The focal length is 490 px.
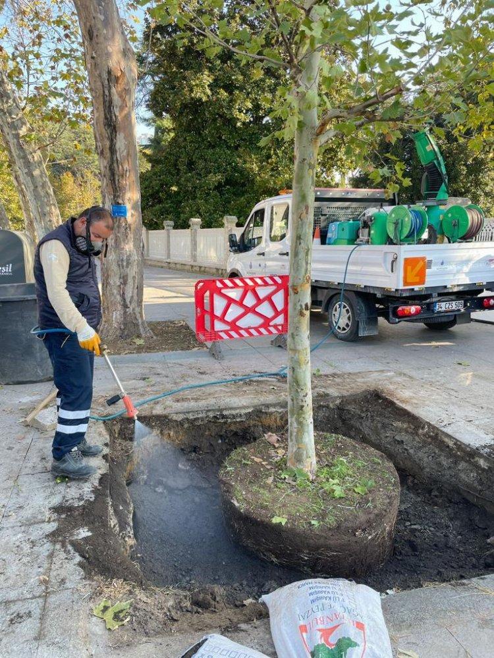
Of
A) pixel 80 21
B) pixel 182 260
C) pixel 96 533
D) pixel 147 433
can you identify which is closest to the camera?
pixel 96 533

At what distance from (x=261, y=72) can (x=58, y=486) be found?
3.37m

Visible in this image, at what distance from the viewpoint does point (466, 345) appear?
25.0ft

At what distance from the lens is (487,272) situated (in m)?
7.36

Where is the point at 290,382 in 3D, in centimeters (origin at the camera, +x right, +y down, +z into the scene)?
(31, 39, 355)

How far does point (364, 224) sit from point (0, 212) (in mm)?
12185

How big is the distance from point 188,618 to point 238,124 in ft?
73.5

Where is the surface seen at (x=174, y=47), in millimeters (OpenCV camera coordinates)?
(-2991, -11678, 20438)

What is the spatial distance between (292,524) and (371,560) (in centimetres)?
62

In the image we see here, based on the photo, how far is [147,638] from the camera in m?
2.25

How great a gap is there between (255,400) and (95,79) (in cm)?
516

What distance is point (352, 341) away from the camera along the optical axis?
7852 millimetres

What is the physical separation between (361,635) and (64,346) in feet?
8.90

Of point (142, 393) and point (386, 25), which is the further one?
point (142, 393)

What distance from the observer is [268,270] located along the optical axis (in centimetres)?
920

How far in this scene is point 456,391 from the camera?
17.9 ft

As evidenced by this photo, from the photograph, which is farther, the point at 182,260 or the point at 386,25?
the point at 182,260

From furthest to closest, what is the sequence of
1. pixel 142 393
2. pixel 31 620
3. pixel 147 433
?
pixel 142 393, pixel 147 433, pixel 31 620

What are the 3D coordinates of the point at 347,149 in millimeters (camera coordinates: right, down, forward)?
(674, -1204, 3305)

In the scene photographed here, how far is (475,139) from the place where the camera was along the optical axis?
3.61 m

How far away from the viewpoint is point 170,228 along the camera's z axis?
24.6 meters

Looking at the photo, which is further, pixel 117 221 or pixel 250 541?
pixel 117 221

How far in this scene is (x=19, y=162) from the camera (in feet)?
36.0
